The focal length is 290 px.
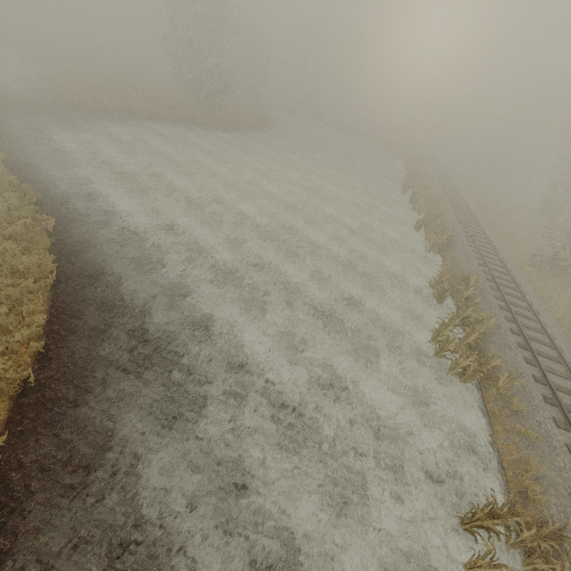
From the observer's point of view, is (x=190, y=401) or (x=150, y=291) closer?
(x=190, y=401)

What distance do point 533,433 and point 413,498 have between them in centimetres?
490

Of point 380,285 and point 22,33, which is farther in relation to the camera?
point 22,33

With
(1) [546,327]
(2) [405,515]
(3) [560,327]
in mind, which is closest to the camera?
(2) [405,515]

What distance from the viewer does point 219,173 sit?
23500 millimetres

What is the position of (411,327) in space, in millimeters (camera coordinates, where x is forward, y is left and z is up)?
(13914, -6153, -2065)

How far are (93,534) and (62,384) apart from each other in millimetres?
3809

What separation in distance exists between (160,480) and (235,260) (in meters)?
9.74

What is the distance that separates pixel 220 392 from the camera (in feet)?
29.3

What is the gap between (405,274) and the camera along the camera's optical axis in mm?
17969

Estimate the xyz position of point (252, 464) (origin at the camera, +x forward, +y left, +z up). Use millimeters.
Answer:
(7621, 893, -4775)

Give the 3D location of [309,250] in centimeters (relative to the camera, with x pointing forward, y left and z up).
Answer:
(1736, -144, 214)

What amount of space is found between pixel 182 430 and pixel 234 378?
2.15m

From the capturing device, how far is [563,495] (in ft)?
27.2

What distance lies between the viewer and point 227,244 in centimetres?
1561

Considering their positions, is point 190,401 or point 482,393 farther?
point 482,393

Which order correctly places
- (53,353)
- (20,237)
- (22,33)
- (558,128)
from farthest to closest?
(22,33)
(558,128)
(20,237)
(53,353)

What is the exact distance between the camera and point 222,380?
925cm

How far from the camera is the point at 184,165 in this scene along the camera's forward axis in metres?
22.9
